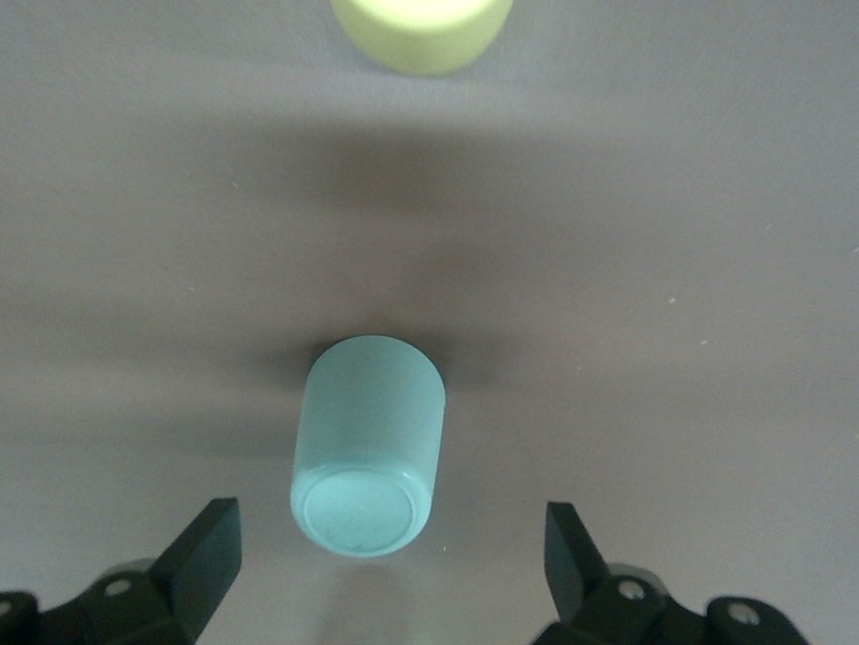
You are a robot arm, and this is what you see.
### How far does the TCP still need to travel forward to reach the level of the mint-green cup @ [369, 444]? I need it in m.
Along where the gripper points, the separation between its tips and the mint-green cup @ [369, 444] is 0.036 m.

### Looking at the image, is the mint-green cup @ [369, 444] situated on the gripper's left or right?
To grasp the mint-green cup @ [369, 444], the jaws have to slide left.

